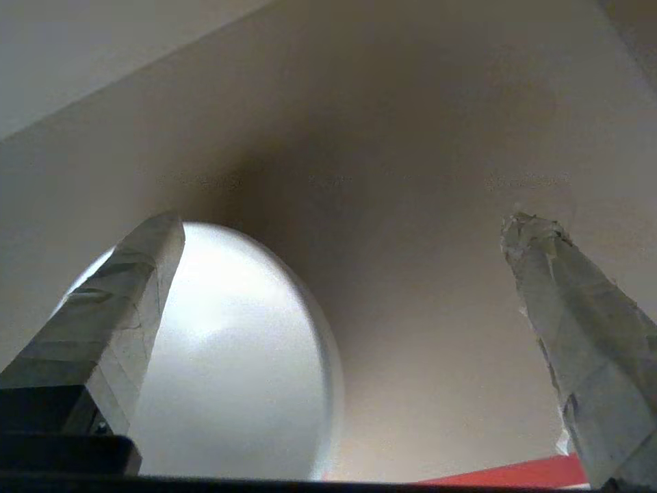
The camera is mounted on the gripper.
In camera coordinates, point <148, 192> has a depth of 25.5 centimeters.
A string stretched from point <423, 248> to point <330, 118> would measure 8.8 centimeters.
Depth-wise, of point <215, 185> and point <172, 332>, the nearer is point <172, 332>.
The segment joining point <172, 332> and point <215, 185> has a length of 8.8 centimeters.
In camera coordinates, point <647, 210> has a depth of 17.3 centimeters.
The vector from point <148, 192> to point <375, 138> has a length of 13.5 centimeters.
